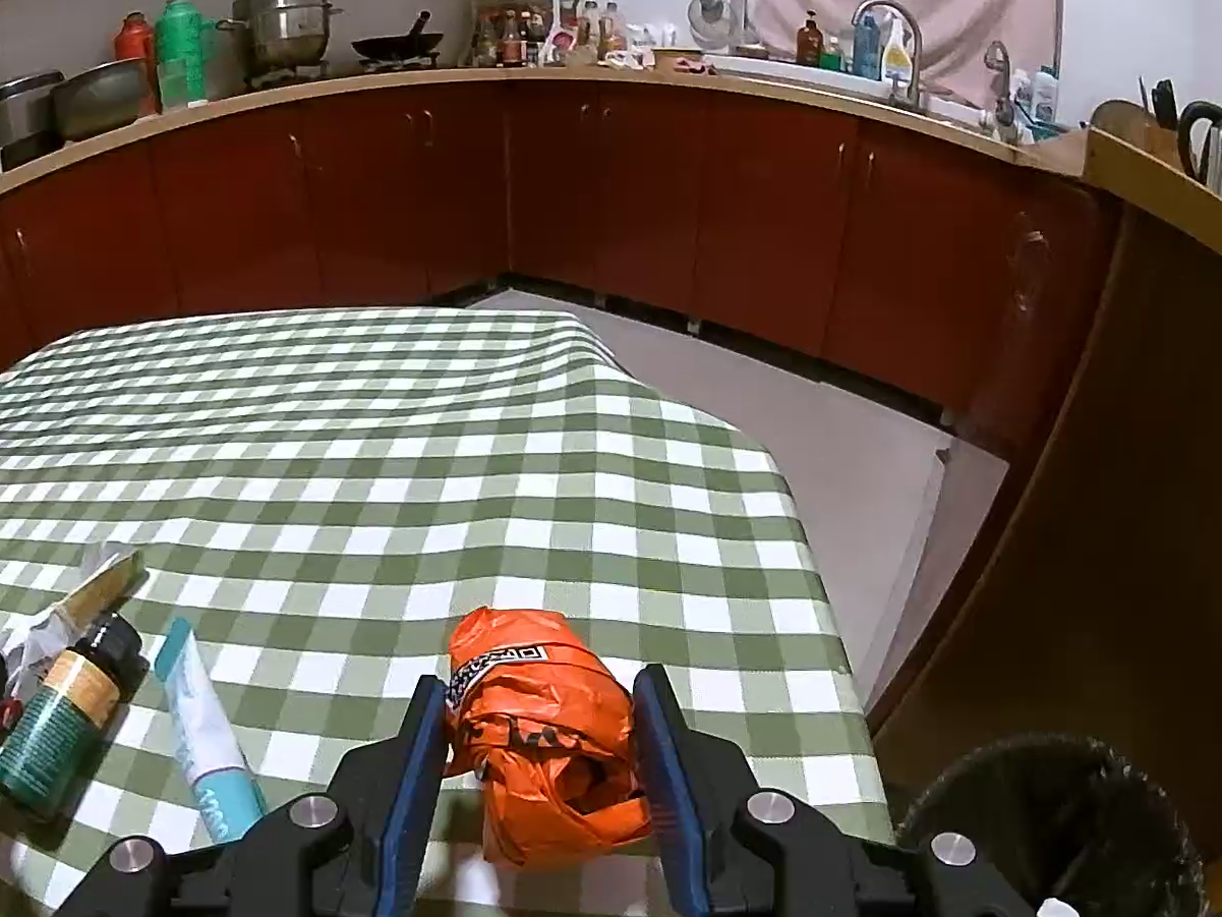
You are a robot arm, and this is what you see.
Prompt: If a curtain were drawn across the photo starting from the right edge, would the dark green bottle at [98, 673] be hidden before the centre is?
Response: No.

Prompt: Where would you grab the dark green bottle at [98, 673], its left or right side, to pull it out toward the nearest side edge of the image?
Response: Left.

